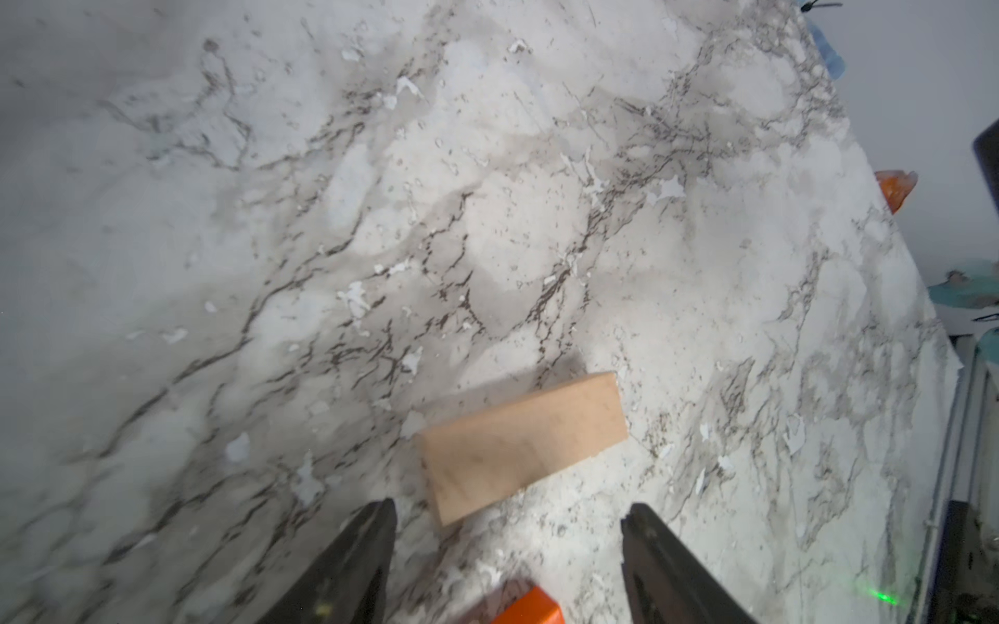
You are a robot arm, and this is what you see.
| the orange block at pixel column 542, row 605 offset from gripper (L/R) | Right 1.3 centimeters |
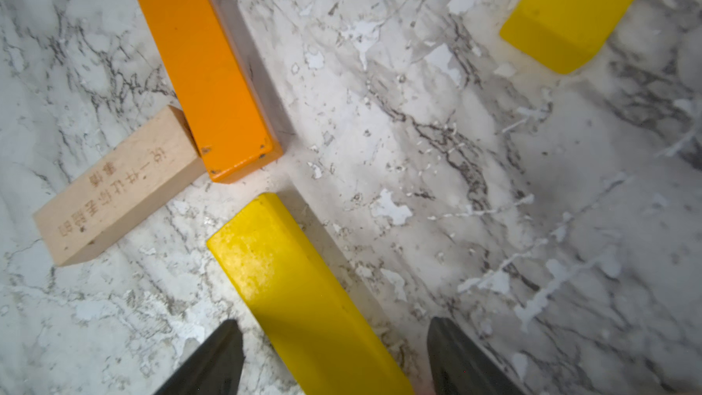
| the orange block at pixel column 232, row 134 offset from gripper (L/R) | Left 3.8 centimeters |
